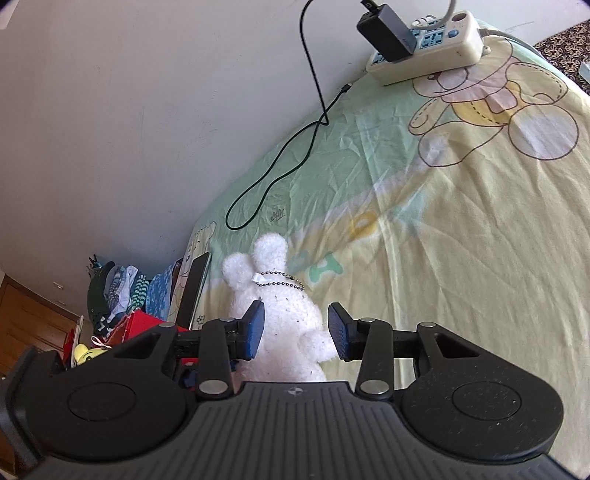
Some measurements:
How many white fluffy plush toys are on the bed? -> One
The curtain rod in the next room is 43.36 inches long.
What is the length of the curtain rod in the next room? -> 43.36 inches
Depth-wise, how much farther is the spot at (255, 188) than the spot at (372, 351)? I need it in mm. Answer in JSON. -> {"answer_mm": 419}
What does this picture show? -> A black gripper is in front of a white plush toy on a bed with a pale yellow and green cartoon sheet, with a black cable and a power strip further back and a pile of clothes off to the left.
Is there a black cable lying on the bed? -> Yes, there is.
